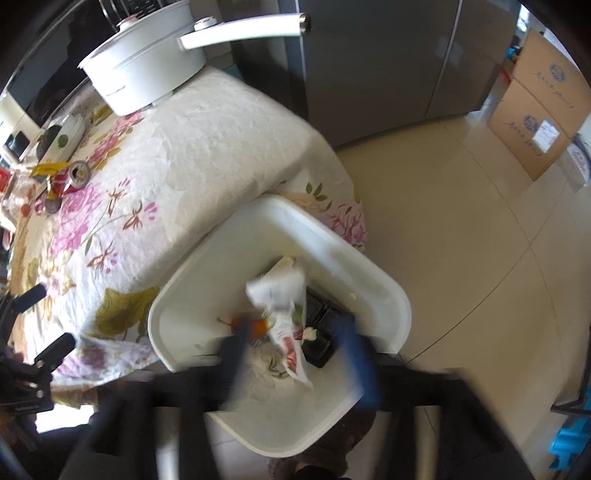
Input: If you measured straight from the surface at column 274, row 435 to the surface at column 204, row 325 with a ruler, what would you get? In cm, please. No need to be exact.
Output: I'd say 19 centimeters.
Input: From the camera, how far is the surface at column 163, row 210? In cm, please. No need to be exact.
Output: The camera is 19 centimeters from the surface at column 163, row 210.
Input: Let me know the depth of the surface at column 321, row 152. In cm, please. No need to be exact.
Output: Somewhere near 21 centimeters.
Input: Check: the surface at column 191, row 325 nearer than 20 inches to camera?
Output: yes
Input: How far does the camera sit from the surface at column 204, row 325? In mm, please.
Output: Approximately 317 millimeters.
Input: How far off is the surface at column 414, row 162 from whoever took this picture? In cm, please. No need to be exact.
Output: I'd estimate 54 centimeters.
